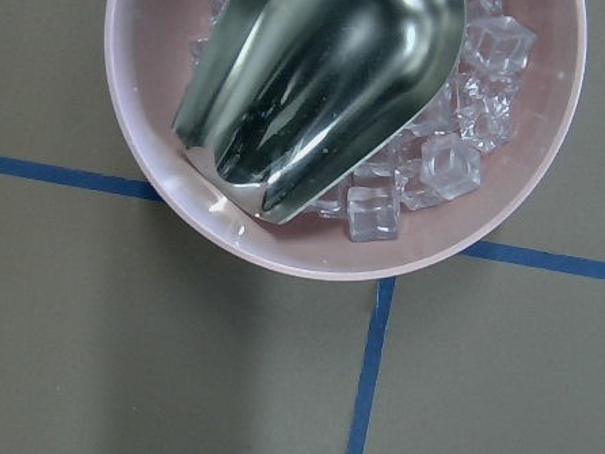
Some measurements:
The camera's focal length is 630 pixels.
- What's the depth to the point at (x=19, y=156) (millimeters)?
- 369 millimeters
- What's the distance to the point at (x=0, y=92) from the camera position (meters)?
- 0.368 meters
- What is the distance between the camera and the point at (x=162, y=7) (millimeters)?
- 300 millimeters
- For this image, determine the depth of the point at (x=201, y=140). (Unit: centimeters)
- 29.4 centimeters
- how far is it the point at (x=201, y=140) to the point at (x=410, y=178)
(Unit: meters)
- 0.104 meters
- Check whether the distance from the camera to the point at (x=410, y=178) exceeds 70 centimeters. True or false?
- False
